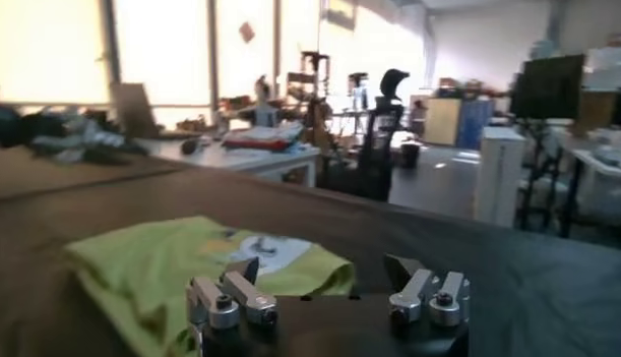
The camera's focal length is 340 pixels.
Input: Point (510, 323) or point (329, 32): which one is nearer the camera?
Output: Point (510, 323)
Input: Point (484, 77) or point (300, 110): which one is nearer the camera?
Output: Point (300, 110)
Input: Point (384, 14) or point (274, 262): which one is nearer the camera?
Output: Point (274, 262)
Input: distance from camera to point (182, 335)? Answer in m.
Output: 0.25 metres
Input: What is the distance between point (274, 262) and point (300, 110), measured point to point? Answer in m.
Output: 4.93 metres
